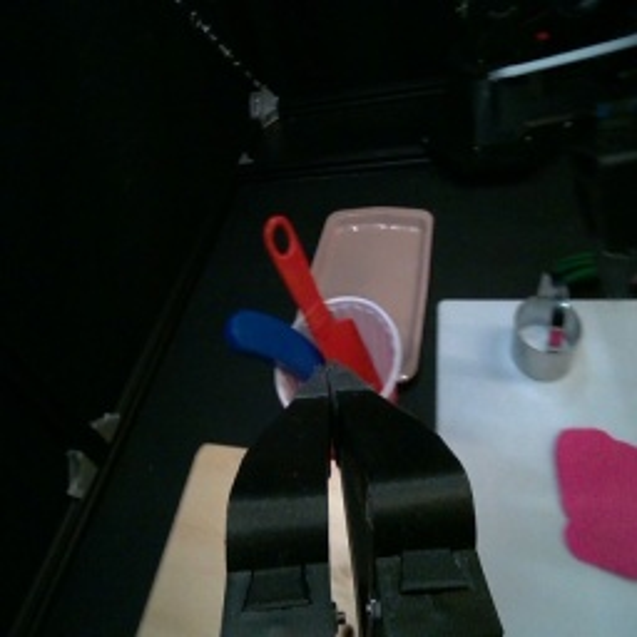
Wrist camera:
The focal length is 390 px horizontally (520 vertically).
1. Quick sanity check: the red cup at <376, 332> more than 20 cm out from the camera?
Yes.
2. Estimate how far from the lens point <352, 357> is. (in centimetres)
34.1
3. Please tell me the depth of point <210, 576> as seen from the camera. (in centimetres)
23.8
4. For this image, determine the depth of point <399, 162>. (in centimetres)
61.1
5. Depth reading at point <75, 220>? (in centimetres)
40.2
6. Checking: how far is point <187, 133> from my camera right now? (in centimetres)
57.3
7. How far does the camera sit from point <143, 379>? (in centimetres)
48.0
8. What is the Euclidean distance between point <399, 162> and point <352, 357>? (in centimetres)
35.6
